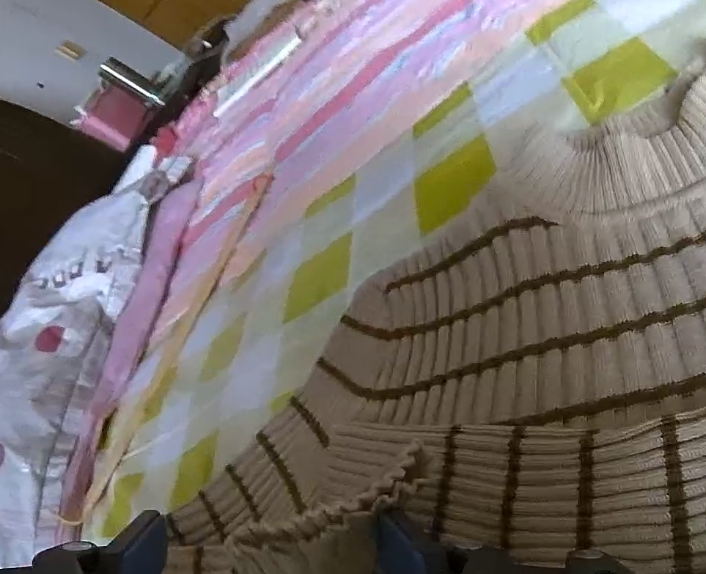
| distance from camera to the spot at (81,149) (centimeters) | 127 |
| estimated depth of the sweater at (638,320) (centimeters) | 17 |
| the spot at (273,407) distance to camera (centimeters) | 31 |
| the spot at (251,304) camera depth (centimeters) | 43 |
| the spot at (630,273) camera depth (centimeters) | 18 |
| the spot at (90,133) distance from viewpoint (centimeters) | 131 |
